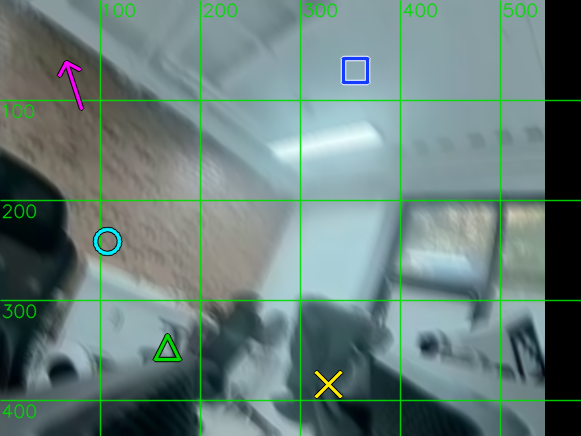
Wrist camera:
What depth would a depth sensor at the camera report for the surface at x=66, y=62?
2.24 meters
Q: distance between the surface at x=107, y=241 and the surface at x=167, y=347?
1.12 meters
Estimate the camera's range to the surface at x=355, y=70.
2.06 meters
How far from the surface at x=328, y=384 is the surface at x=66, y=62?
3.24 meters
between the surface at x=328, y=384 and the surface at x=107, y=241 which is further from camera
the surface at x=107, y=241
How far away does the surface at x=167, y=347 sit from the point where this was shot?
2.30 meters
